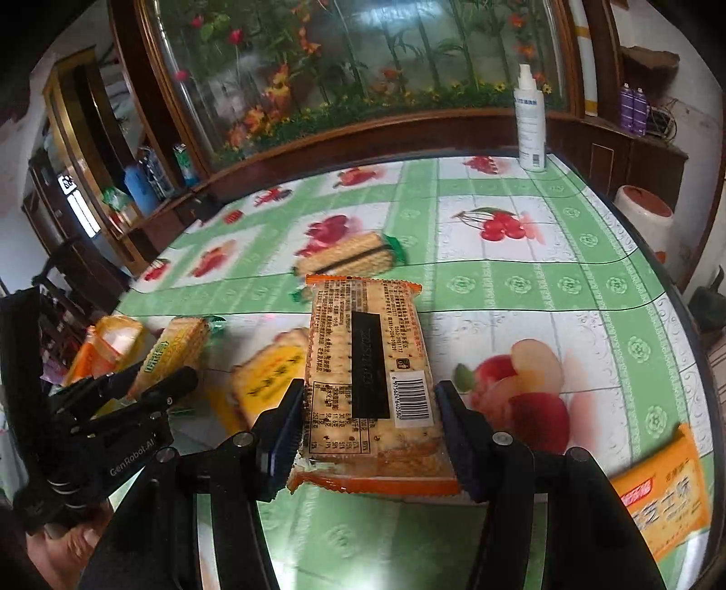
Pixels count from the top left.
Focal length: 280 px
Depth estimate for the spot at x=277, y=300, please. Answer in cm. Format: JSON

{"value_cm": 26.5}

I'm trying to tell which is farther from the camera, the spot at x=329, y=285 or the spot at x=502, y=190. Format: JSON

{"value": "spot at x=502, y=190"}

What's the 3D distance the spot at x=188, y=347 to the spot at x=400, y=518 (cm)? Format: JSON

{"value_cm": 18.1}

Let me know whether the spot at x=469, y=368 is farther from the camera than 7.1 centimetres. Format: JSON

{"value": true}

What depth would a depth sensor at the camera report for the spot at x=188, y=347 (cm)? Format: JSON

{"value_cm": 17.5}

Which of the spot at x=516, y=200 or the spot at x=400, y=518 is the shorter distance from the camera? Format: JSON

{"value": "spot at x=400, y=518"}

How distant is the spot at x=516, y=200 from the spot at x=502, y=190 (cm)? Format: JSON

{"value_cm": 3.2}

